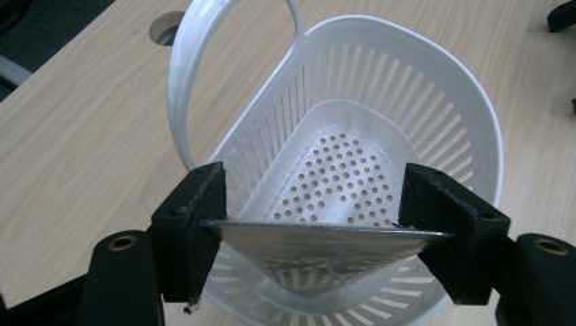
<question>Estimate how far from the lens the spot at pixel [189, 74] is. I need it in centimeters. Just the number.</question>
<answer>9</answer>
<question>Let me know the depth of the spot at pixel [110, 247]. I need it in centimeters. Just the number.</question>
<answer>7</answer>
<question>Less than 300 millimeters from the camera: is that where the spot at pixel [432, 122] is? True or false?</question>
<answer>true</answer>
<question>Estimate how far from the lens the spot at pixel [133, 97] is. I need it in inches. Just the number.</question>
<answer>11</answer>
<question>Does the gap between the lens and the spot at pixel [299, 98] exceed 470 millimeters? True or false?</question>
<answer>false</answer>
